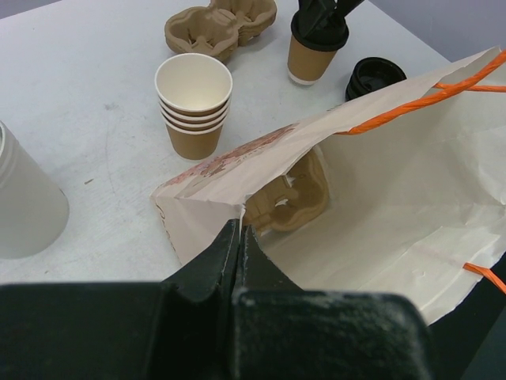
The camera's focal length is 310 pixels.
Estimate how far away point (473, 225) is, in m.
0.23
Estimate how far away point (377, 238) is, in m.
0.28
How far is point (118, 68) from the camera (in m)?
0.51
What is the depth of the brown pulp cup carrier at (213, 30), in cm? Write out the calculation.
Physical span ≈ 16.9 cm
Edge pixels: (164, 30), (263, 30)
Apparent span = 263 - 164 = 99 px
Depth = focal length × physical span / apparent span = 310 × 16.9 / 99 = 52.9 cm
